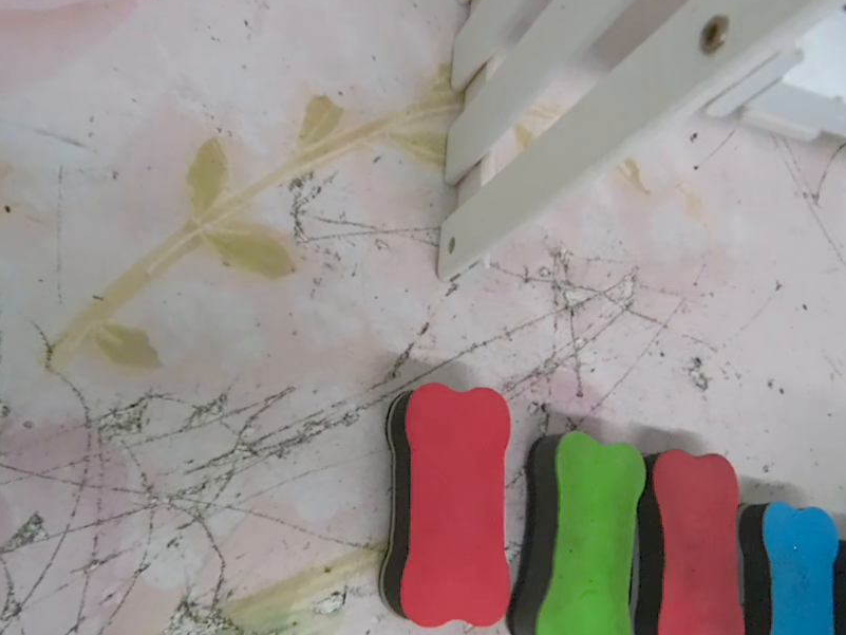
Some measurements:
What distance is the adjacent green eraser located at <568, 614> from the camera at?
About 23.5 cm from the camera.
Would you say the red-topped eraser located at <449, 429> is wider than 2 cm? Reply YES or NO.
YES
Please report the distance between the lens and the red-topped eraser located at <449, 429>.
23.1 cm from the camera.
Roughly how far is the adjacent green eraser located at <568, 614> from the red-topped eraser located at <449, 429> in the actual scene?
It comes to 7.0 cm.
